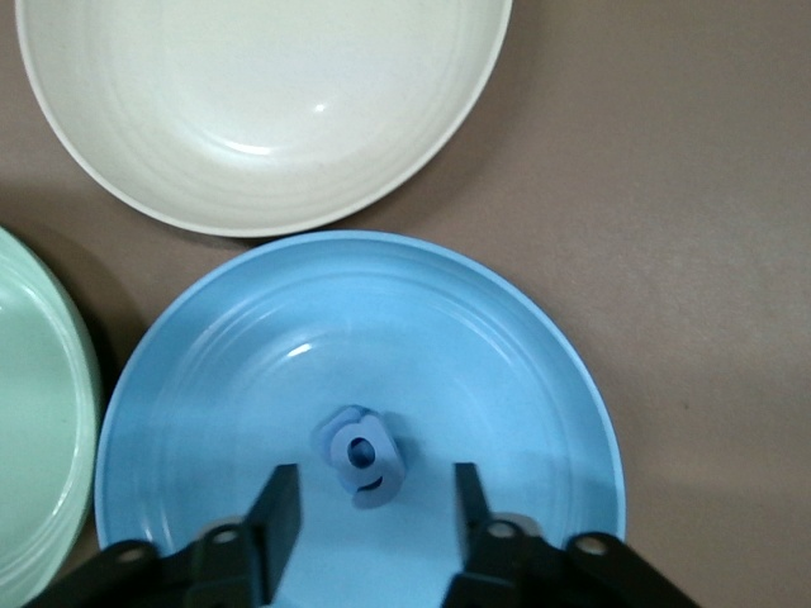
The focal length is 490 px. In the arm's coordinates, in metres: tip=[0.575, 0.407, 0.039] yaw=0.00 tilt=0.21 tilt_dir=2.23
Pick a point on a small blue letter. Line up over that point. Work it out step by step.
Small blue letter: pixel (363, 456)
Going straight down, the gripper lands at: (387, 465)
Gap right in the picture: about -0.010 m
Gap up in the picture: about 0.003 m
Picture right, in the arm's axes = (cos(yaw), sin(yaw)) = (cos(0.00), sin(0.00)) = (1.000, 0.000)
Picture up, in the arm's axes = (-sin(yaw), cos(yaw)) = (0.000, 1.000)
Move = gap right * picture right + gap up * picture up = -0.010 * (1.000, 0.000) + 0.003 * (0.000, 1.000) = (-0.010, 0.003) m
Target = tip + move = (0.575, 0.407) + (-0.010, 0.003) = (0.565, 0.410) m
Length of the move = sqrt((-0.010)^2 + 0.003^2) = 0.010 m
Lined up to begin with (within 0.02 m)? 0.010 < 0.02, so yes
